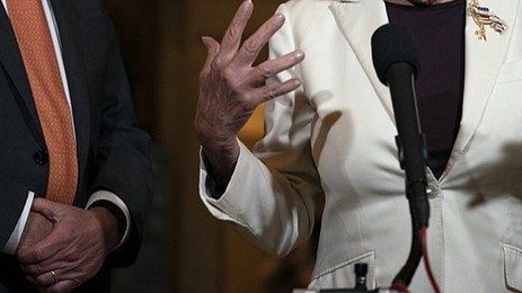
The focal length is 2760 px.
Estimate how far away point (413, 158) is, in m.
4.07
